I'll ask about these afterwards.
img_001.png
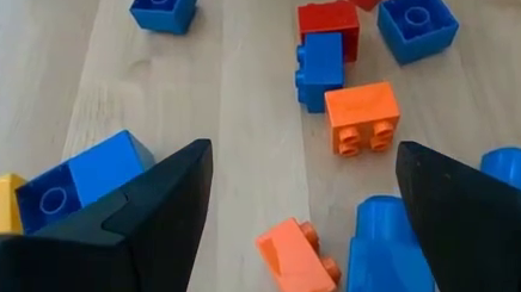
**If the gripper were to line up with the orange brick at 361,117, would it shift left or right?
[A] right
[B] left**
A

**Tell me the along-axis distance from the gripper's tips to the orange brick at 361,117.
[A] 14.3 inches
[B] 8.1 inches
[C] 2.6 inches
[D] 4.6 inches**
C

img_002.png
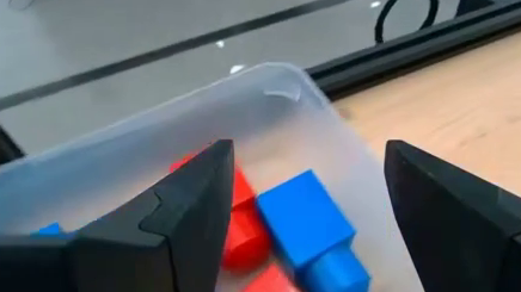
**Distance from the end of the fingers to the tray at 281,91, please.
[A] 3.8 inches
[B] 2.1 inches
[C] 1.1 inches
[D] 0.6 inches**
A

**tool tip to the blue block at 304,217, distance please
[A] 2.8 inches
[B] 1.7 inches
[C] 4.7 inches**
A

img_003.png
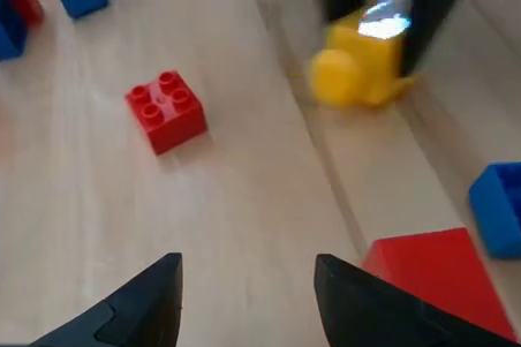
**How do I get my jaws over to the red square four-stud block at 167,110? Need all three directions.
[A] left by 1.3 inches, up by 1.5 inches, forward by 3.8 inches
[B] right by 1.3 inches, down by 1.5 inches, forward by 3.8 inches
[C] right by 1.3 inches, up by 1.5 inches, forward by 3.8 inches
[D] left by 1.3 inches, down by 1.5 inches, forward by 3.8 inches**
A

